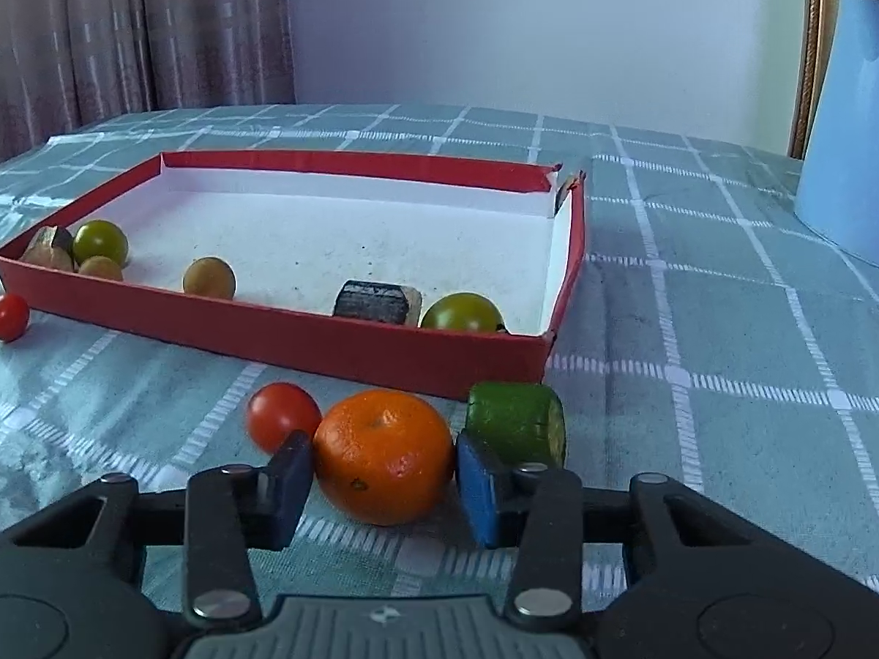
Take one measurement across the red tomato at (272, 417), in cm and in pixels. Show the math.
Actual span: about 2.6 cm
Endpoints: (246, 428), (315, 401)
Span in the image = sqrt((315 - 246)^2 + (428 - 401)^2) = 74 px
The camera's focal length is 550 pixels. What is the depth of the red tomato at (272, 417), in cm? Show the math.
Distance = focal length * actual span / span in the image = 550 * 2.6 / 74 = 19.3 cm
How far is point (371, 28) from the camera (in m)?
1.192
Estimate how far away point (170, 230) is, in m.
0.357
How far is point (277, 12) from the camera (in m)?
1.273
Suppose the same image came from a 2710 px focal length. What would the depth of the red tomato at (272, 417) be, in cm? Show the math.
Distance = focal length * actual span / span in the image = 2710 * 2.6 / 74 = 95.2 cm
